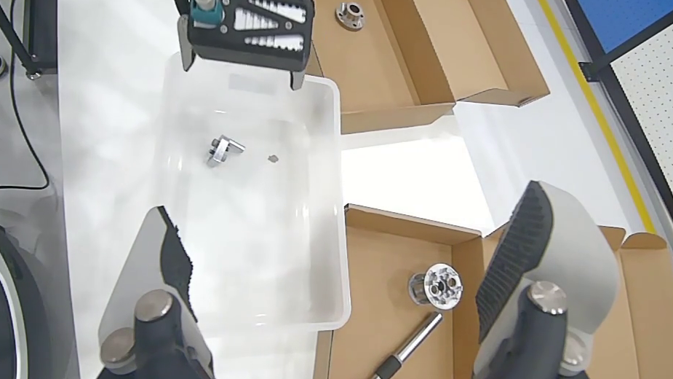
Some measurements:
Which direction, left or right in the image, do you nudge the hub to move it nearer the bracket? left
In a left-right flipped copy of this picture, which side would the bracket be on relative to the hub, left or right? right
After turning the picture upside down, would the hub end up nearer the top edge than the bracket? yes
